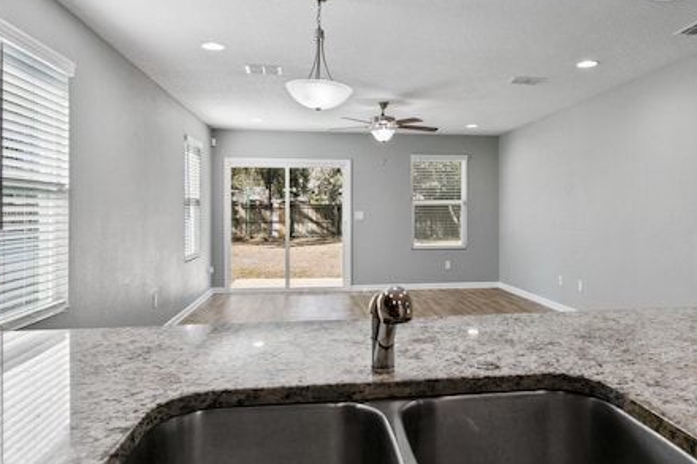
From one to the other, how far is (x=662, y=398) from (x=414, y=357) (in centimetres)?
52

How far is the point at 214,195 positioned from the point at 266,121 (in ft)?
5.04

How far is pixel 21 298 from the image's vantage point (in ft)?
9.63

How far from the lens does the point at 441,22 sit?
3.31 m

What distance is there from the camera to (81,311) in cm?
364

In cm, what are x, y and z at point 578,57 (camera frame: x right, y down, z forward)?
(184, -139, 397)

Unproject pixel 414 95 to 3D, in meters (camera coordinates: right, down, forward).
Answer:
(0.70, -1.44, 5.45)

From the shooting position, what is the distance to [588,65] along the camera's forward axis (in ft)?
13.7

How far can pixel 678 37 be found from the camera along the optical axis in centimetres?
341

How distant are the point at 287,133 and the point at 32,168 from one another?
17.3 feet

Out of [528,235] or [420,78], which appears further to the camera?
[528,235]

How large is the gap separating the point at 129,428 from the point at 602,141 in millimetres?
5404

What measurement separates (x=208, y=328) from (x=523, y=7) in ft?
8.44

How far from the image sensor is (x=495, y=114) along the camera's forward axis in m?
6.47

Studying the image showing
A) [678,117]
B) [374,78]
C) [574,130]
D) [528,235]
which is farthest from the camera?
[528,235]

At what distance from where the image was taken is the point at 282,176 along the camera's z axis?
811cm

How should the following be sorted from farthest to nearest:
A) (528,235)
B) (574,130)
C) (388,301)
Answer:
(528,235)
(574,130)
(388,301)

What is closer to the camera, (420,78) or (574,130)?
(420,78)

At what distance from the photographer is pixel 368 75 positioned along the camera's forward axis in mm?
4675

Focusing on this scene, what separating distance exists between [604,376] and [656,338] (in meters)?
0.39

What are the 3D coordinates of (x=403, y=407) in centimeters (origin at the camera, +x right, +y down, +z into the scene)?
(11, 35, 107)

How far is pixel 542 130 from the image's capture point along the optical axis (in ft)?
21.9

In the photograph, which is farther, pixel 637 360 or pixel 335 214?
pixel 335 214
